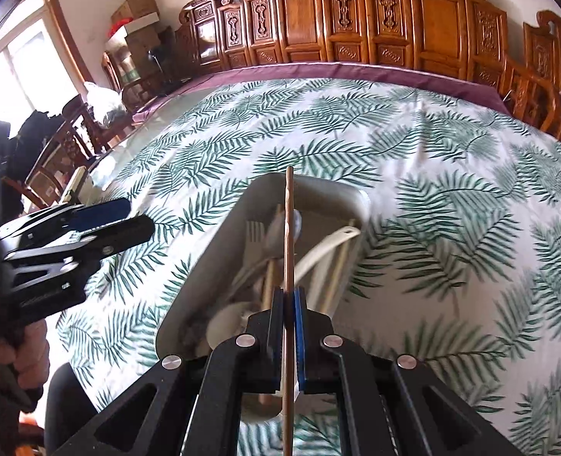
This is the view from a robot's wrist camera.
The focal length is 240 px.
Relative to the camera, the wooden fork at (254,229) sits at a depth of 25 cm.
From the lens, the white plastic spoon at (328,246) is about 21 cm away.
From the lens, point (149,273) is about 27 cm away.
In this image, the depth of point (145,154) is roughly 50 cm.
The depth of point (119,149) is 62 cm.
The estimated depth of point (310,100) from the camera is 46 cm.
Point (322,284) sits 21 cm from the camera.
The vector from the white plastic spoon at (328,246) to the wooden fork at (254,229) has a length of 8 cm.
